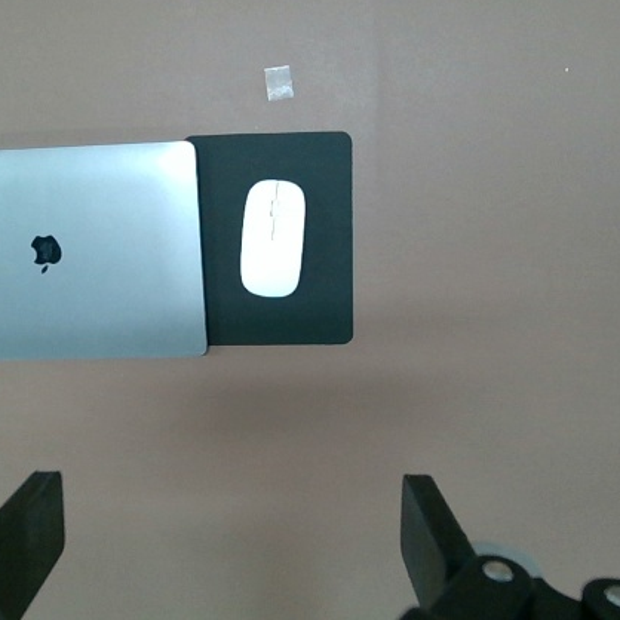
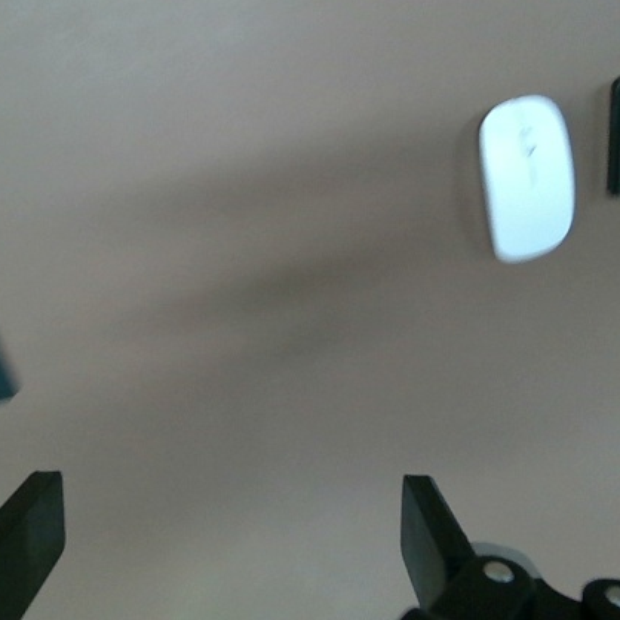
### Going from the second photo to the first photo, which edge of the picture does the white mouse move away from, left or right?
Right.

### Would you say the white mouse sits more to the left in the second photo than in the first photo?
No.

